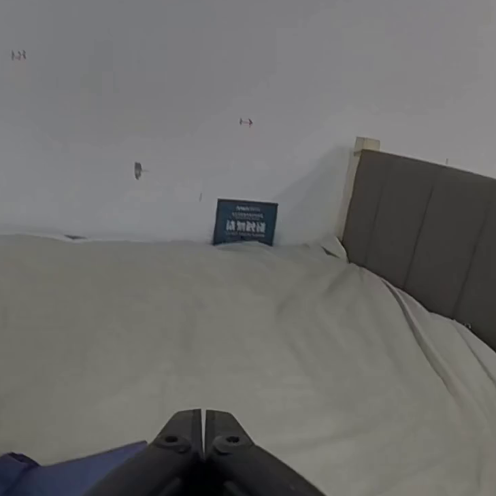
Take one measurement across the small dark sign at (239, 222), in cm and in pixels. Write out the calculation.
Physical size: about 17.4 cm
Edge pixels: (216, 221), (275, 225)
Apparent size = sqrt((275 - 216)^2 + (225 - 221)^2) = 59 px
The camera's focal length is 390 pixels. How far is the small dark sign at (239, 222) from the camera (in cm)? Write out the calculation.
Distance = focal length * physical size / apparent size = 390 * 17.4 / 59 = 115.0 cm
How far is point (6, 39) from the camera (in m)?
0.804
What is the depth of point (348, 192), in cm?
104.1
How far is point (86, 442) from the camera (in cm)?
34.4
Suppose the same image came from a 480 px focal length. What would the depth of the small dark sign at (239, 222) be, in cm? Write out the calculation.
Distance = focal length * physical size / apparent size = 480 * 17.4 / 59 = 141.6 cm
